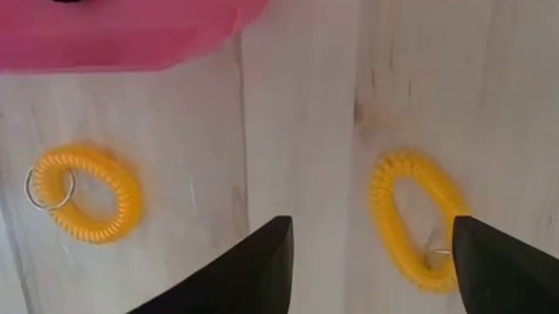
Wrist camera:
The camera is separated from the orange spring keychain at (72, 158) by 7.9 inches.
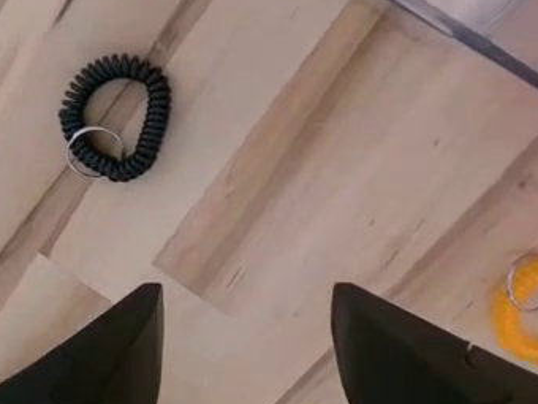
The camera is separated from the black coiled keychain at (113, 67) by 8.2 inches.
